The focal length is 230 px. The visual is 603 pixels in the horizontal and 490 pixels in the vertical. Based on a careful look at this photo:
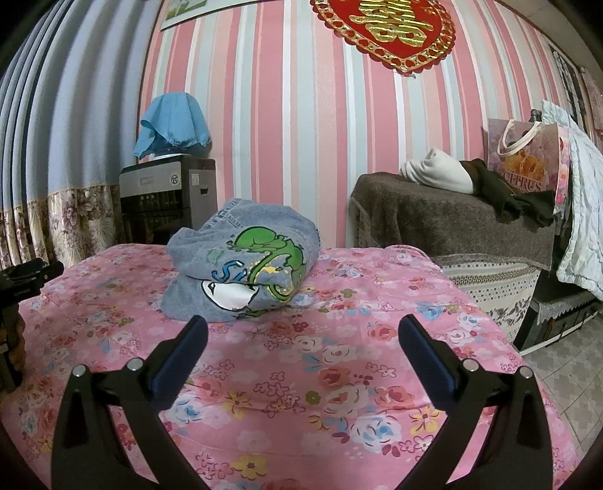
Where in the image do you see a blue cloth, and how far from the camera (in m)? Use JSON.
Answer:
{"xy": [172, 126], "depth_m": 0.741}

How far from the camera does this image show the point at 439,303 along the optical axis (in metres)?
0.305

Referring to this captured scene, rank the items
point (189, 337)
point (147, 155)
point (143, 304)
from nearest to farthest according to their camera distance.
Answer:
point (189, 337), point (143, 304), point (147, 155)

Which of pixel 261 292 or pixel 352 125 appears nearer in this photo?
pixel 261 292

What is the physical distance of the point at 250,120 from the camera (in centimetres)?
94.3

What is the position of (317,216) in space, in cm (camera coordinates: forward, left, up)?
(105.6, -7.4, 14.4)

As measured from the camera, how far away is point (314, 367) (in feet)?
0.693

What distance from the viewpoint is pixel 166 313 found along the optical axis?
292 mm

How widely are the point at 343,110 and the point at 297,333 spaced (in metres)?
0.974

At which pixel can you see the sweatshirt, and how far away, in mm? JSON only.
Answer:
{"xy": [241, 267], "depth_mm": 257}

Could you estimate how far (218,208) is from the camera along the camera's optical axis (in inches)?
42.70

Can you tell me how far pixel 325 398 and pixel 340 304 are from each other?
167 millimetres

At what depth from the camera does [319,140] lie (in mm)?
951

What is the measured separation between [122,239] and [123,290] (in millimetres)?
743

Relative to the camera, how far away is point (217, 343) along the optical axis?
0.248 metres

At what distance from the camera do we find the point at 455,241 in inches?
20.61

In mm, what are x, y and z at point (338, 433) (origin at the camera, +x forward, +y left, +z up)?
(135, -28, -143)

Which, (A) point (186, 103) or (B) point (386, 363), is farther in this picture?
(A) point (186, 103)

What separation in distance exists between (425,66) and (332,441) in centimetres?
137.6
